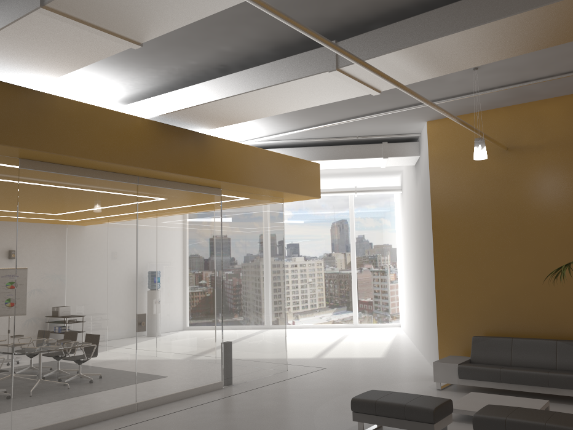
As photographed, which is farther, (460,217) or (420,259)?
(420,259)

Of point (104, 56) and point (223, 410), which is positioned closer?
point (104, 56)

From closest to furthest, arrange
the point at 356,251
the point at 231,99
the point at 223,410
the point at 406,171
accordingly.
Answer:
1. the point at 231,99
2. the point at 223,410
3. the point at 406,171
4. the point at 356,251

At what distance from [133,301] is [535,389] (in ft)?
18.7

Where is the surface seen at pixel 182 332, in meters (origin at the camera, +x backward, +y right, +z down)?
(-8.33, -1.58, 1.79)

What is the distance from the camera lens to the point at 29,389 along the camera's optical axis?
642 cm

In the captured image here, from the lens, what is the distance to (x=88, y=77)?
287 inches

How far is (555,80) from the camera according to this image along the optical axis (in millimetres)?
7781

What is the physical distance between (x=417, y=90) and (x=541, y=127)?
7.35 feet

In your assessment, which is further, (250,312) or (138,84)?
(250,312)

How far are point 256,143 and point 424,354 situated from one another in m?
5.61

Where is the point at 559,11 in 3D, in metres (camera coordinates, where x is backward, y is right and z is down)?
(-4.70, 2.38, -1.77)

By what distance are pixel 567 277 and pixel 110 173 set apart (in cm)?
692

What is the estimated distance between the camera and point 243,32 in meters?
6.01

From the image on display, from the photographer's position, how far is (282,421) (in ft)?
22.5

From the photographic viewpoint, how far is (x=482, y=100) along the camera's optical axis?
28.4 ft

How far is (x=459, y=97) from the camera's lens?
834cm

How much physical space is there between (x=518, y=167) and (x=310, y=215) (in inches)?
383

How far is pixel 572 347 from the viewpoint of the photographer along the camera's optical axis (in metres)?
7.82

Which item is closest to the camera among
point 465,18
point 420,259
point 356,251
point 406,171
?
point 465,18

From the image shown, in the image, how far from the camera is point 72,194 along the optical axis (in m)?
7.05

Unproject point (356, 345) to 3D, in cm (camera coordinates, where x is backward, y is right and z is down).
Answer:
(-1348, 173, 323)

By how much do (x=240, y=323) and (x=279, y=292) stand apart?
1213mm
